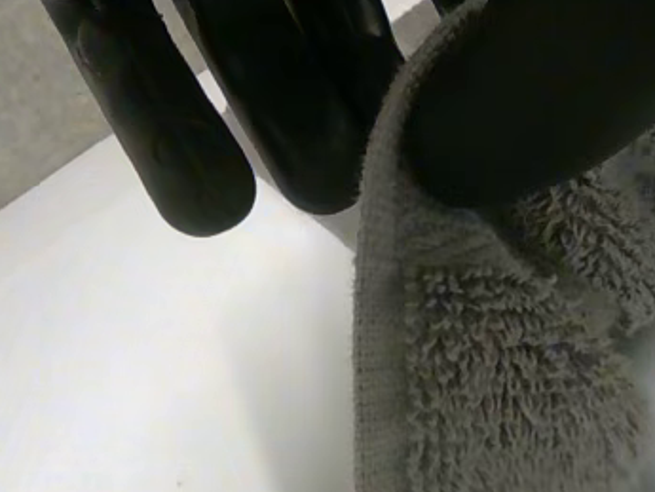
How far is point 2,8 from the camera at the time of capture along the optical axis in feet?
1.915

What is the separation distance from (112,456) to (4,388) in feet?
0.394

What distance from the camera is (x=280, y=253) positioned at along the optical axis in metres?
0.334

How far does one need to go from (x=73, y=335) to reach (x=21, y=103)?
1.009 feet

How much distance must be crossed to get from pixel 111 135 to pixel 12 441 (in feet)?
1.144

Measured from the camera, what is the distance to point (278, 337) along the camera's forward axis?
0.284 m

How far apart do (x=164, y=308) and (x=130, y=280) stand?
0.053 metres

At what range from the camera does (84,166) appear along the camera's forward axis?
605mm

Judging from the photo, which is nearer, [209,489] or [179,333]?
[209,489]

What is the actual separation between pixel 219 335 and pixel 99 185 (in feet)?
0.919

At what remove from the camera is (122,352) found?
338mm

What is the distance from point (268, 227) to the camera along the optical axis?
357 millimetres

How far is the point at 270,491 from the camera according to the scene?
0.225 meters

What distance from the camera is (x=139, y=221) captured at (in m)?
0.449

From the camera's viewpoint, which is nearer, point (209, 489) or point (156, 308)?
point (209, 489)

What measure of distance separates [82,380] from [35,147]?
0.350m

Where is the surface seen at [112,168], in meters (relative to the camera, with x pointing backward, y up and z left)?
(-0.564, 0.058, 0.156)

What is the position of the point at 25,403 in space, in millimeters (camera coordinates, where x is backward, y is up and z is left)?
(-352, -71, 135)

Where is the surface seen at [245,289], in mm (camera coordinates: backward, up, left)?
(-324, -18, 34)

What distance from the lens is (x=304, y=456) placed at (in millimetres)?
228
